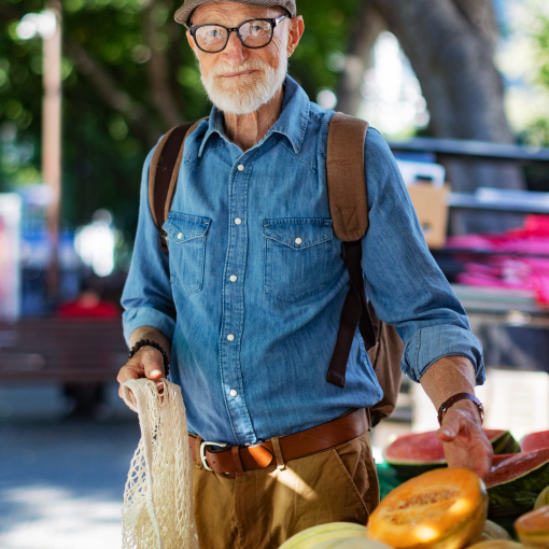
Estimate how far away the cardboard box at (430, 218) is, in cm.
492.2
